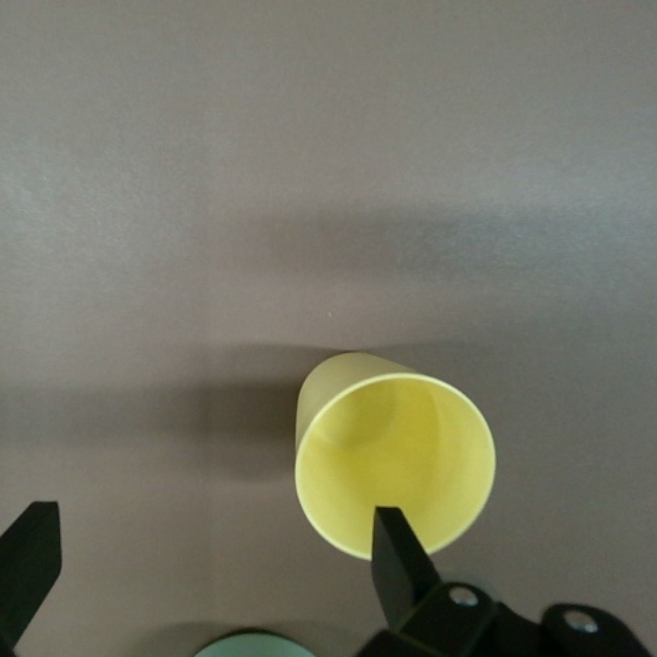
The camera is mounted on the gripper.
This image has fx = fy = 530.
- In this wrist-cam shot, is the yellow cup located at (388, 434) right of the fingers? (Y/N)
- Y
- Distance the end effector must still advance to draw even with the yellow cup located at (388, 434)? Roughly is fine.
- Looking down the gripper's axis, the fingertips are behind the yellow cup located at (388, 434) by 12 centimeters.
